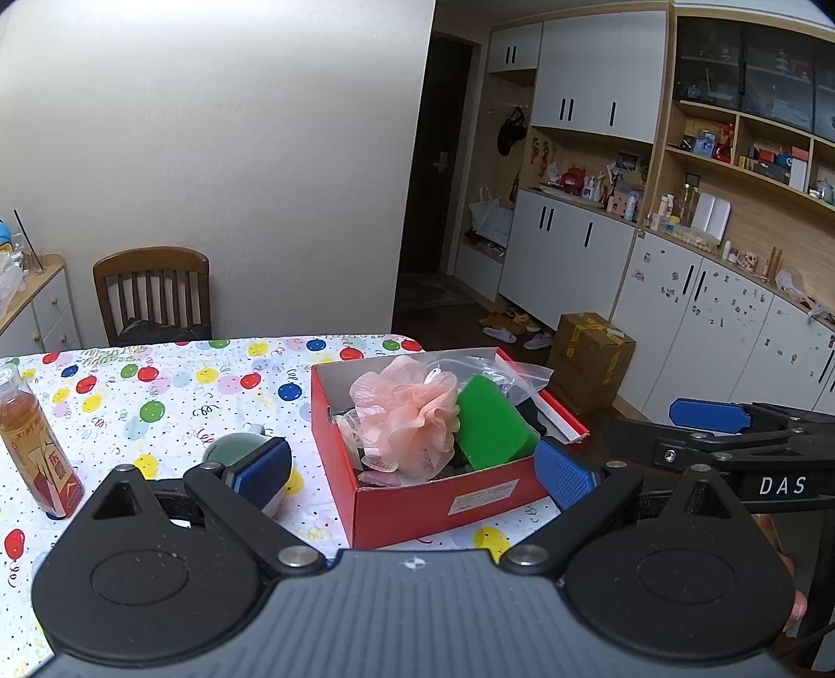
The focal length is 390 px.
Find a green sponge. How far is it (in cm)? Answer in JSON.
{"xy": [491, 425], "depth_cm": 39.2}
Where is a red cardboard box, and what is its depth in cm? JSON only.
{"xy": [433, 504], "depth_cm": 35.4}
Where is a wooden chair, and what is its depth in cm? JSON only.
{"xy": [154, 295], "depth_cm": 113.0}
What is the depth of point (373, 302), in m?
1.551
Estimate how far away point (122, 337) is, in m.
1.042
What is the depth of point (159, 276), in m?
1.103
